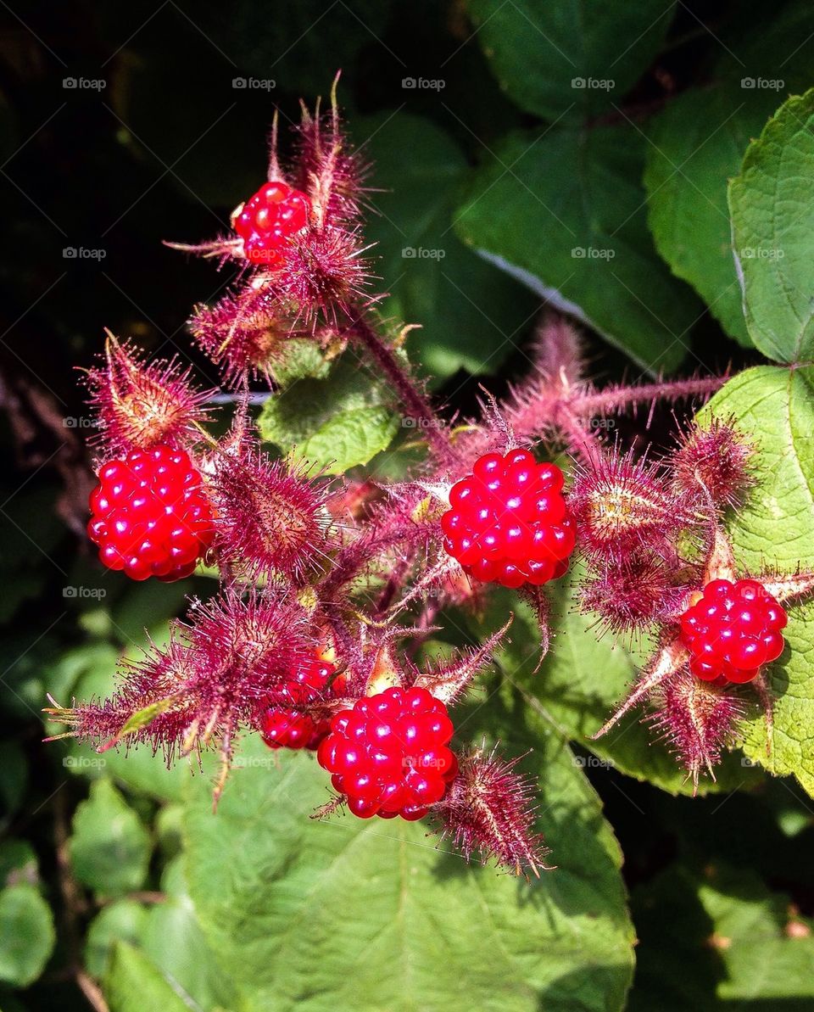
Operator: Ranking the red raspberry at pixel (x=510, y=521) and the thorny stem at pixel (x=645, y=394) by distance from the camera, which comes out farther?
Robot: The thorny stem.
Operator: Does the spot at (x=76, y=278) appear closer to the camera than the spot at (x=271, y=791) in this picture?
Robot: No.
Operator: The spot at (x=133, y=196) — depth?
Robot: 6.8 inches.
